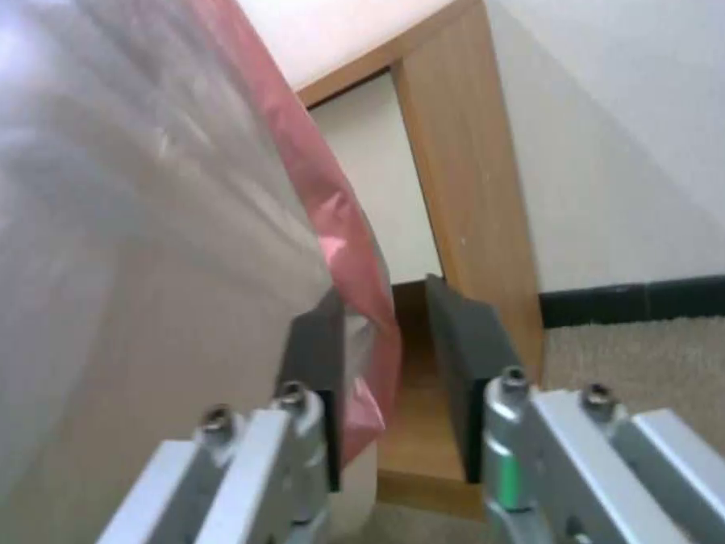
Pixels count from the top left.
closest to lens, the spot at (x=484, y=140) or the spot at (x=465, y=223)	the spot at (x=465, y=223)
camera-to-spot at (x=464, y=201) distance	40.7 cm
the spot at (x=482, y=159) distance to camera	47.0 cm
